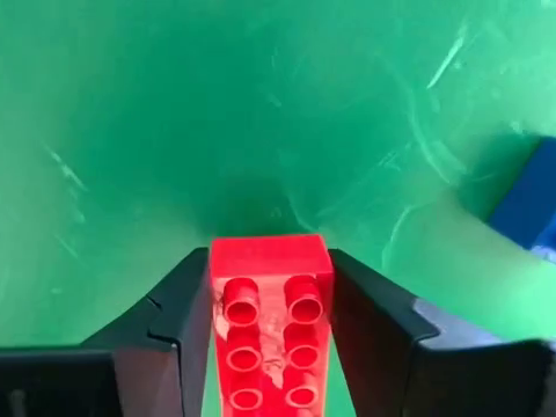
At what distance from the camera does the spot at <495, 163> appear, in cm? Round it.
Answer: The depth is 12 cm.
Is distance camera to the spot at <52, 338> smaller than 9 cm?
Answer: no
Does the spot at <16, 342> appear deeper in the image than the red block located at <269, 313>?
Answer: yes
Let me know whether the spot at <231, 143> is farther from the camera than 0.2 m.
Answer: no
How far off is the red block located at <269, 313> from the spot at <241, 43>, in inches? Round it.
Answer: Around 3 in, point to point.
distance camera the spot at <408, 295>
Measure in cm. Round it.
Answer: About 8 cm from the camera.
